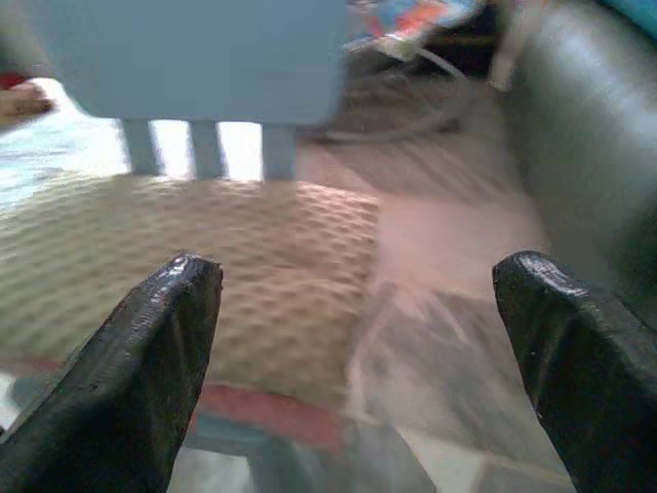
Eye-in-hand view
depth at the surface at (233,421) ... 366 millimeters.
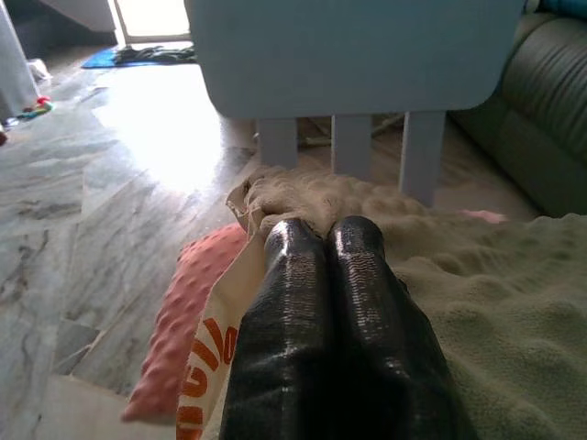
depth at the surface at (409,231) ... 130 millimeters.
